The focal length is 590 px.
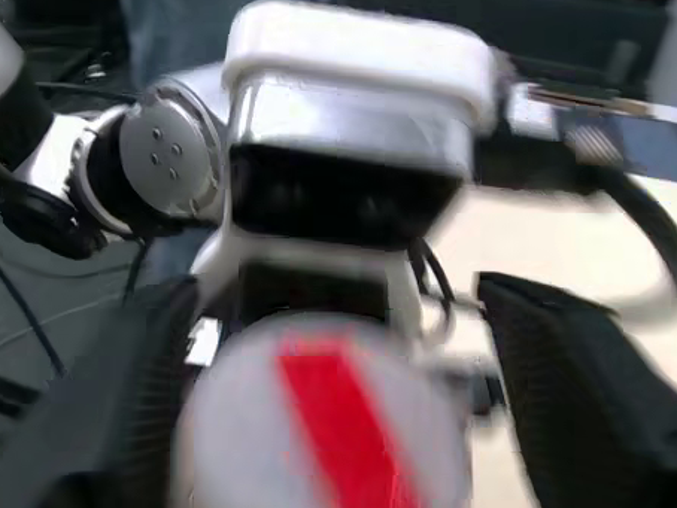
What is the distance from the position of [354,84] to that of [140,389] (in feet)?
0.189

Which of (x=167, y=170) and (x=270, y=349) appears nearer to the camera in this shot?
(x=270, y=349)

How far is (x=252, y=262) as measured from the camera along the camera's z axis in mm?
130

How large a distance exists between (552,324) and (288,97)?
5.1cm

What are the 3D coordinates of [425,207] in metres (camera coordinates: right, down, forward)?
(0.015, -0.008, 0.107)

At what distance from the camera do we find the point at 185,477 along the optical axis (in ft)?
0.250

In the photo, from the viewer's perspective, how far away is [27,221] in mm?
295

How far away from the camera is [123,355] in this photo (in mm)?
75

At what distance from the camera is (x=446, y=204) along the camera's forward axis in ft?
0.346

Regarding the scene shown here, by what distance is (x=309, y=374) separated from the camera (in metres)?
0.084

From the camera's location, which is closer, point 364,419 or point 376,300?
point 364,419

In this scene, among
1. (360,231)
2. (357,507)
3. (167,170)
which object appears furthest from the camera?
(167,170)

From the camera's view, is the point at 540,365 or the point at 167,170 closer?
the point at 540,365

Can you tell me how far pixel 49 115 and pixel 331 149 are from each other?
0.250 meters

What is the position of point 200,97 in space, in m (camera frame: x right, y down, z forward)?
(-0.057, -0.064, 0.236)

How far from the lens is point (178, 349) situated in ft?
0.276

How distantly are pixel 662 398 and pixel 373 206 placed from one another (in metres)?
0.056

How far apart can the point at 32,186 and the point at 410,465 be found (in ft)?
0.888

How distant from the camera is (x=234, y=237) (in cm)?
12.6

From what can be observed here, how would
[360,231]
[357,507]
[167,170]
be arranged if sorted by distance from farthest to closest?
[167,170]
[360,231]
[357,507]

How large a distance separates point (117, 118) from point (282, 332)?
0.215 m

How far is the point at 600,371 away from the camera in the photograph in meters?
0.073

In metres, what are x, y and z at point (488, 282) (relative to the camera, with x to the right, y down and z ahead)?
(0.025, 0.005, 0.102)
